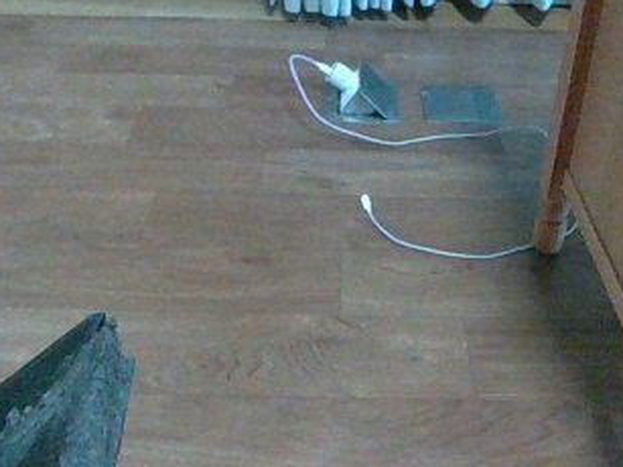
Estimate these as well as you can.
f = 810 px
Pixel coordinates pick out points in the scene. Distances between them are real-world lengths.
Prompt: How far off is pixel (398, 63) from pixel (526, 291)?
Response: 65.5 cm

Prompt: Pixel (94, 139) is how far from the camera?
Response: 125.3 cm

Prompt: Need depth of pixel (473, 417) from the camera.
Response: 79.7 cm

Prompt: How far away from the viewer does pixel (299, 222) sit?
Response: 106.7 cm

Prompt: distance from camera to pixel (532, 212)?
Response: 107.4 cm

